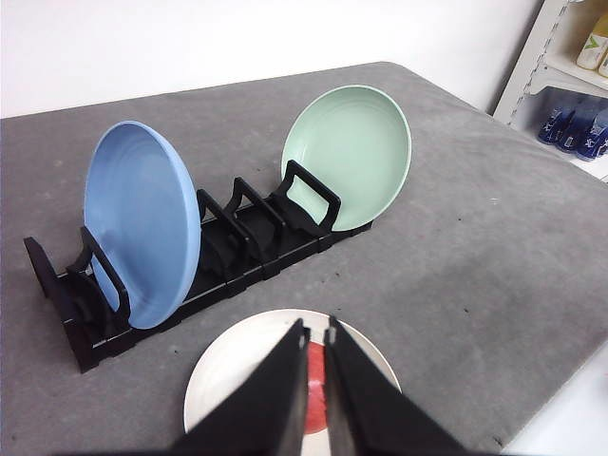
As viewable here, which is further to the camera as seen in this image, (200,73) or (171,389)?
(200,73)

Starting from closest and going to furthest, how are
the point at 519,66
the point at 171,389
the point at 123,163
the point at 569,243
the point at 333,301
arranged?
the point at 171,389 → the point at 123,163 → the point at 333,301 → the point at 569,243 → the point at 519,66

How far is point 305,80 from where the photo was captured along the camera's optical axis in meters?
0.98

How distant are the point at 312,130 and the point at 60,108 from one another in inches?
17.43

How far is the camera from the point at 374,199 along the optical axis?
1.861 feet

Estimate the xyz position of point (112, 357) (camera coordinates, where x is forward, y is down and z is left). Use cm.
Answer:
(42.7, 12.8, 20.0)

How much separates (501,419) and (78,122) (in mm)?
737

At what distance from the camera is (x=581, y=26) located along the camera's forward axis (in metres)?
1.45

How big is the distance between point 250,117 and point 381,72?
0.43 m

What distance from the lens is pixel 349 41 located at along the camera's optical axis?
3.384 ft

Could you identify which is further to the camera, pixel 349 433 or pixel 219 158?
pixel 219 158

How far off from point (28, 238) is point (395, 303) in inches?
15.97

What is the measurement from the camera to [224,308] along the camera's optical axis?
491mm

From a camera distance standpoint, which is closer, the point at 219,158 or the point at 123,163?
the point at 123,163

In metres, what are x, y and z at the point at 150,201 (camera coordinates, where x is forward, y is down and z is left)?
(0.436, -0.026, 0.167)

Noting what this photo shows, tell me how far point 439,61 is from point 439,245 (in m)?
0.85

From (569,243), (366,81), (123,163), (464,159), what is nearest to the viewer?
(123,163)

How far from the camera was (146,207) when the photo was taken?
44.5 centimetres

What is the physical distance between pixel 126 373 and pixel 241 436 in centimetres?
40.1

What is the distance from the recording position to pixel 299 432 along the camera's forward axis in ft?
0.31

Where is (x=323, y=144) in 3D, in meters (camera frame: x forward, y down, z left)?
(0.631, -0.121, -0.011)

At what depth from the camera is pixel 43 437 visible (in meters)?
0.36

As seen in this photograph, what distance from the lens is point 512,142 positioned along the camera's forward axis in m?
0.92
